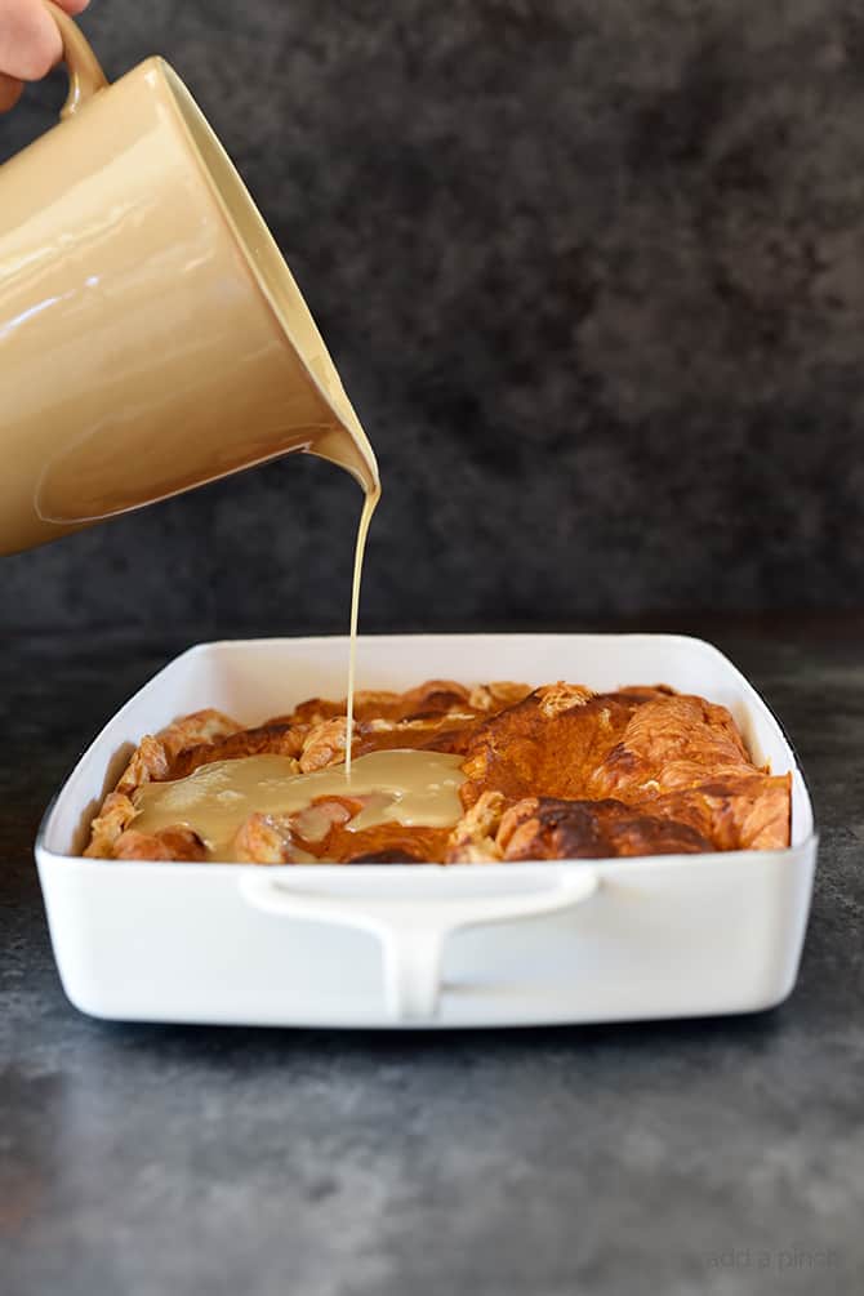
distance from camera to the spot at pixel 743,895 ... 26.3 inches
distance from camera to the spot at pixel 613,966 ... 26.5 inches
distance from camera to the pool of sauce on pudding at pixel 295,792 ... 31.9 inches
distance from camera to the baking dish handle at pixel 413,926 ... 25.6 inches
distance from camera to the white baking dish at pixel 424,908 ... 25.6 inches
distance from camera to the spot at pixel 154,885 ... 26.3 inches
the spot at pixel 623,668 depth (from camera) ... 38.7 inches
